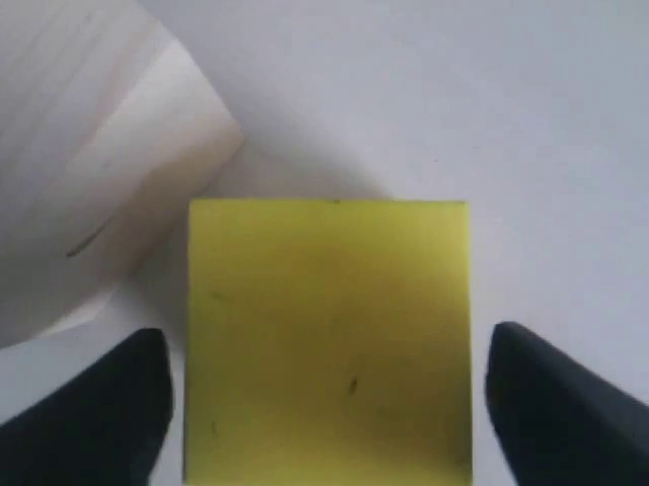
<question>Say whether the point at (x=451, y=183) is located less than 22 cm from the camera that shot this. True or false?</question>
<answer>true</answer>
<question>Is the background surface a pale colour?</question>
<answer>Yes, the background surface is pale.</answer>
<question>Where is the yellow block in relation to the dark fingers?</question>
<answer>Between the two dark fingers</answer>
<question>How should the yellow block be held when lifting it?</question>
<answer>Squeeze gently on opposite sides</answer>
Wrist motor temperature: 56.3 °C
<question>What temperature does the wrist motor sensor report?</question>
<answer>The wrist motor sensor reports 56.3 °C.</answer>
